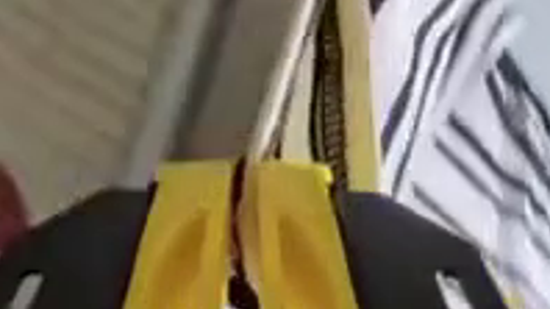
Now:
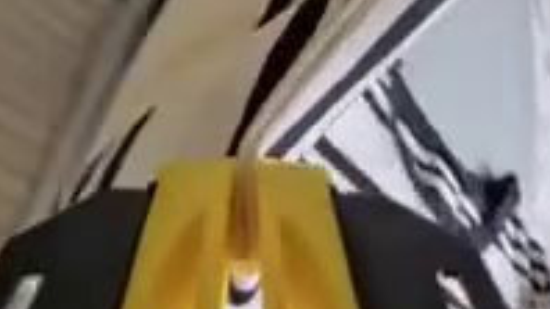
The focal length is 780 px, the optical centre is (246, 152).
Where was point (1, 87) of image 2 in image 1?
[98, 18]
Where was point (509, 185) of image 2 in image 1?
out of view
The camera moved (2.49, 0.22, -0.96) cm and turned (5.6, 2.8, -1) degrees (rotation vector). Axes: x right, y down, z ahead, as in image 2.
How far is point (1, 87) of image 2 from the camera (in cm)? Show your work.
Match in image 1: (98, 18)
Lens distortion: too large to triangulate
Estimated depth: about 27.4 cm
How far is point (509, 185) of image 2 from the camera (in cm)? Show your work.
Match in image 1: out of view, so can't triangulate
Estimated depth: about 56.6 cm
